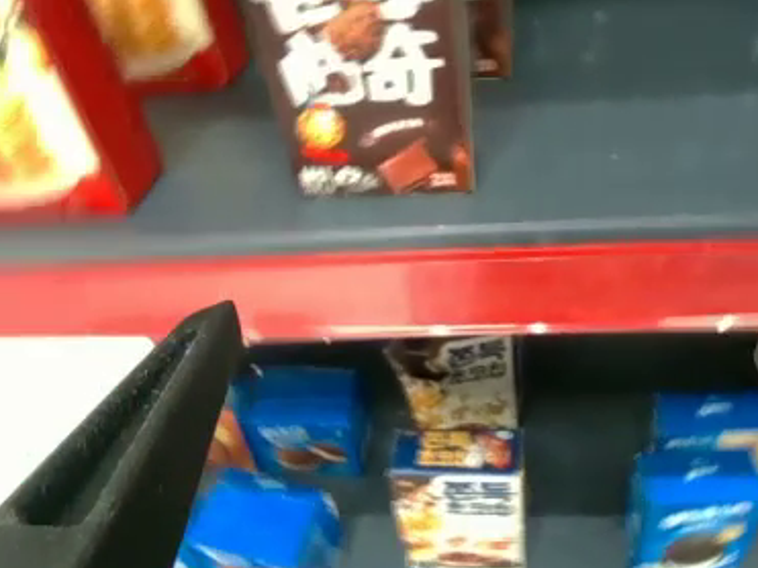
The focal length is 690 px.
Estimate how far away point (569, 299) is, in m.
0.31
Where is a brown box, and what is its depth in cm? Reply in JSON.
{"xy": [366, 64], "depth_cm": 29.0}
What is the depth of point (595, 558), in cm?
64.5
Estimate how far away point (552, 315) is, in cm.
31.3
